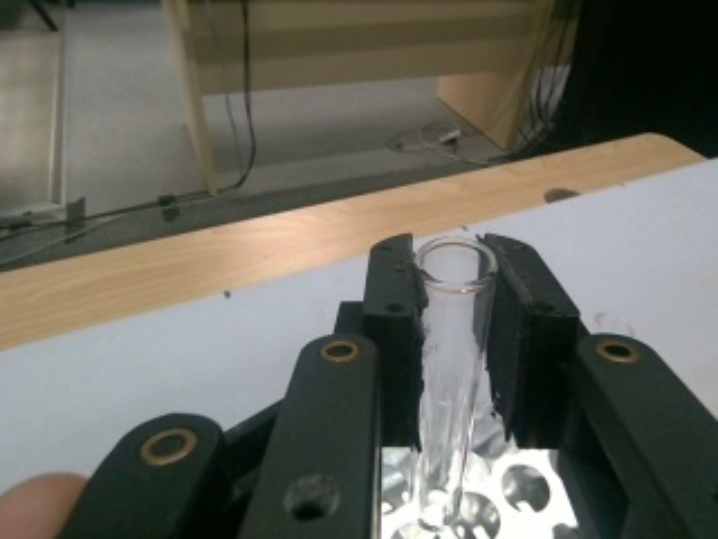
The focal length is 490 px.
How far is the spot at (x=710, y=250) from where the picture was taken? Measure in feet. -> 1.3 feet
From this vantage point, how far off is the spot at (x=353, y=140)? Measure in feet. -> 6.5 feet
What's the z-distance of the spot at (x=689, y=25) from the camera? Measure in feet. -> 3.6 feet
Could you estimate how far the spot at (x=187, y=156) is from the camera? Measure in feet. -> 6.2 feet
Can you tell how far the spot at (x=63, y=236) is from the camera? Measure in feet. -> 4.9 feet
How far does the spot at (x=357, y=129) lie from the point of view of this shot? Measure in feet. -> 6.8 feet
